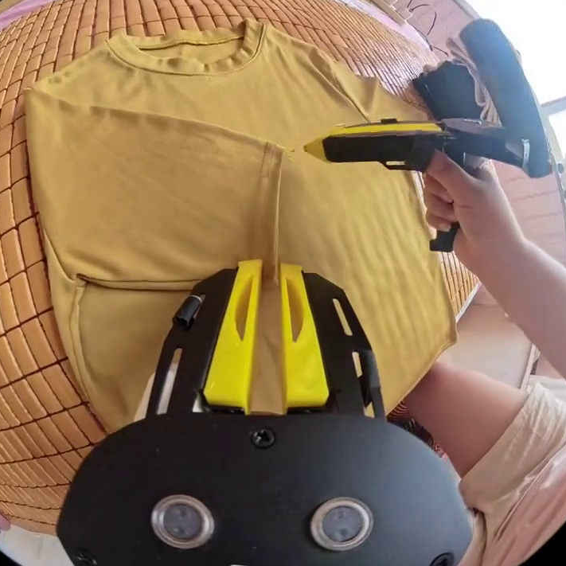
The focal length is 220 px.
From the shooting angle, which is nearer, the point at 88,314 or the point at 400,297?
the point at 88,314

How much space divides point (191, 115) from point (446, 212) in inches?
9.80

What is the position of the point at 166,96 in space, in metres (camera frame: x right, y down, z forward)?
(-0.113, -0.180, 0.152)

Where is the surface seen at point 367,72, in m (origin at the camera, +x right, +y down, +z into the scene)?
(0.167, -0.389, 0.286)

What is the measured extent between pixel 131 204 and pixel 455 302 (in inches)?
20.57

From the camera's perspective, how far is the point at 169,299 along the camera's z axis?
0.163m

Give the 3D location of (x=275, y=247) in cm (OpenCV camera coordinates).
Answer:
(-0.7, -3.1, 20.0)

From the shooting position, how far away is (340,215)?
23.5 cm

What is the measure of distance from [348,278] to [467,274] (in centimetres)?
37.5

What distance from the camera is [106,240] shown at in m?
0.139

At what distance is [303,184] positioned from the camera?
21.6 cm

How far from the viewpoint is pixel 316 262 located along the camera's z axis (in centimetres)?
22.1

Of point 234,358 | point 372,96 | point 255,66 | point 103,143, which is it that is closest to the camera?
point 234,358

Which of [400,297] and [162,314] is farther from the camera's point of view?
[400,297]

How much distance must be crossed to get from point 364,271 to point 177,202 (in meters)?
0.207

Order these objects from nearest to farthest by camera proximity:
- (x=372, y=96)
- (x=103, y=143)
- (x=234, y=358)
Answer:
(x=234, y=358), (x=103, y=143), (x=372, y=96)

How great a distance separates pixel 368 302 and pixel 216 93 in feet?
0.943

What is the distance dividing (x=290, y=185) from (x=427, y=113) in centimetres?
49.4

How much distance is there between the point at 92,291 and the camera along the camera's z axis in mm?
135

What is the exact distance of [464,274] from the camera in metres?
0.392

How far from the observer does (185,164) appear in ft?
0.544

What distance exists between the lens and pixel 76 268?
0.128 meters
